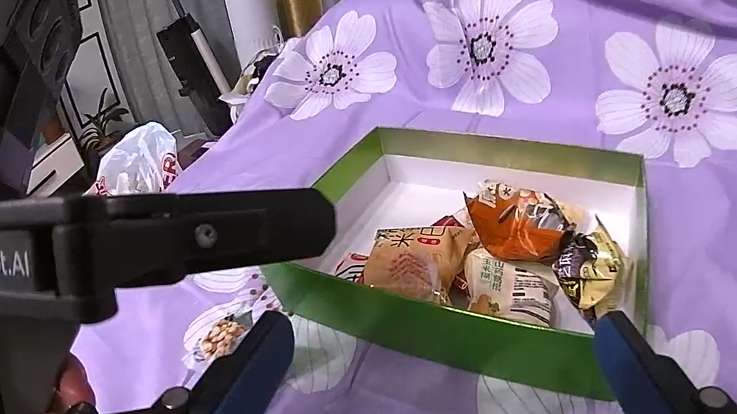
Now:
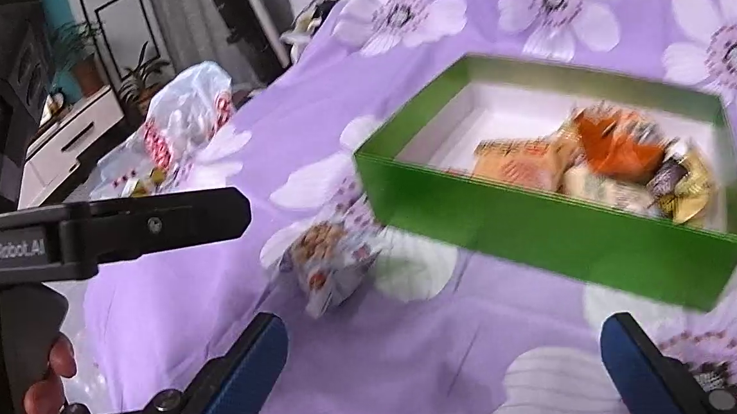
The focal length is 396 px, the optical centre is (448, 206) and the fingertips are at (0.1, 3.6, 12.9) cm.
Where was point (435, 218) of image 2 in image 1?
[331, 312]
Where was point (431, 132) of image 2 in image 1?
[343, 211]
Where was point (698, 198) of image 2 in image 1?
[604, 281]
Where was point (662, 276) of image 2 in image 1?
[557, 370]
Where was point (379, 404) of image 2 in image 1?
out of view
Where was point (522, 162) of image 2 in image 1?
[413, 254]
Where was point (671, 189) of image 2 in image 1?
[574, 273]
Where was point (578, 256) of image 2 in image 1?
[470, 352]
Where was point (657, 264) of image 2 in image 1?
[549, 361]
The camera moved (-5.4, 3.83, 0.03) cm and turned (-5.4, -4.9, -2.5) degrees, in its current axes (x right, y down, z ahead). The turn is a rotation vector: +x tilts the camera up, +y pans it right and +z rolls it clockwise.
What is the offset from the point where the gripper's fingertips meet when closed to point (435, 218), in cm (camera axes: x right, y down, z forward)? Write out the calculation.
In image 1: (331, 312)
Lens distortion: too large to triangulate
Depth: about 28.0 cm
Right of the camera = (x - centre x) * depth / focal length = (435 - 448) * 28.0 / 396 = -0.9 cm
Down from the camera = (y - centre y) * depth / focal length = (218 - 206) * 28.0 / 396 = 0.8 cm
Offset = (right, down, depth) - fingertips = (-0.9, 0.8, 28.0) - (0.1, 3.6, 12.9) = (-1.0, -2.8, 15.1) cm
Between the fingers? no
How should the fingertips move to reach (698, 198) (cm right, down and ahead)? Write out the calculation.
In image 1: (604, 281)
Lens distortion: too large to triangulate
Depth: about 24.1 cm
Right of the camera: about 17.8 cm
Down from the camera: about -0.6 cm
Offset = (right, down, depth) - fingertips = (17.8, -0.6, 24.1) - (0.1, 3.6, 12.9) = (17.7, -4.2, 11.2) cm
Between the fingers? no
